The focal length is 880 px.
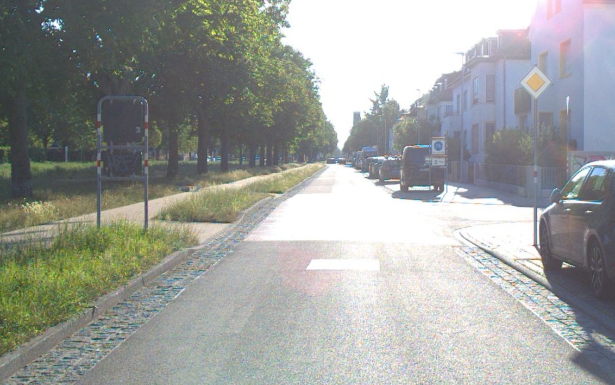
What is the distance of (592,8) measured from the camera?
115ft

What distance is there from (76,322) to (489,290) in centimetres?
454

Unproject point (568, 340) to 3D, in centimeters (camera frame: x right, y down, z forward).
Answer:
(221, 119, 737)

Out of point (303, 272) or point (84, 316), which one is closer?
point (84, 316)

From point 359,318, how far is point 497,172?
106 ft

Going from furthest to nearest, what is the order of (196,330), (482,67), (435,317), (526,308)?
(482,67) > (526,308) > (435,317) > (196,330)

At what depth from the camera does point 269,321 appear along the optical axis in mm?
7878

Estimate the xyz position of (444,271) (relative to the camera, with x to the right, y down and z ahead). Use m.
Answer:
(1.81, 1.00, 11.58)

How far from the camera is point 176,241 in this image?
527 inches

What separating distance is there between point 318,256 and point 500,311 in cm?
492

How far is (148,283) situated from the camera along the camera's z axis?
10.5m

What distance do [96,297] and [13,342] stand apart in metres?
2.07

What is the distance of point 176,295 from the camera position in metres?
9.55

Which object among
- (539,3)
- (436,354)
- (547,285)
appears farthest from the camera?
(539,3)

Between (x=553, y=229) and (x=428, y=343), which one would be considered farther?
(x=553, y=229)

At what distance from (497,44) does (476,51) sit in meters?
10.1

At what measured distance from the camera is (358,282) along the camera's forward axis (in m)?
10.2

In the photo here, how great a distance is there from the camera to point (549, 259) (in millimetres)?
11777

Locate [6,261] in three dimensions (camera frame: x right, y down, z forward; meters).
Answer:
(-3.17, 0.68, 9.53)

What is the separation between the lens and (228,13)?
108 ft

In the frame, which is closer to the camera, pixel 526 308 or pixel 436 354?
pixel 436 354

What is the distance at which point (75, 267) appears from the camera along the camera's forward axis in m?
9.15

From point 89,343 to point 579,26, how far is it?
32.3 meters
